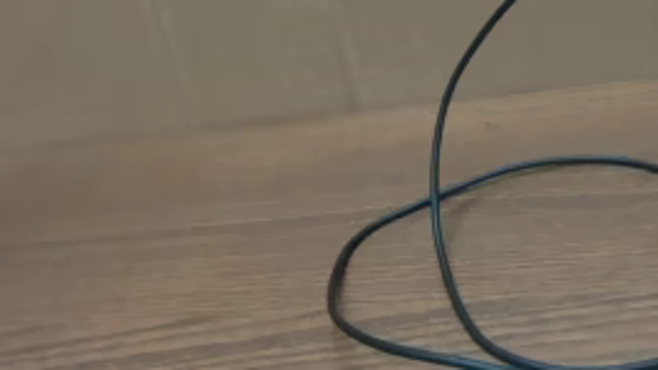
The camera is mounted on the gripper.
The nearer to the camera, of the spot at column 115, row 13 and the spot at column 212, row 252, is the spot at column 212, row 252.
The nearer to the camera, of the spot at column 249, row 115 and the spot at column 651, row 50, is the spot at column 651, row 50.
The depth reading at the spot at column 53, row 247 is 57.9cm.
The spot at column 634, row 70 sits 59.2cm from the camera.
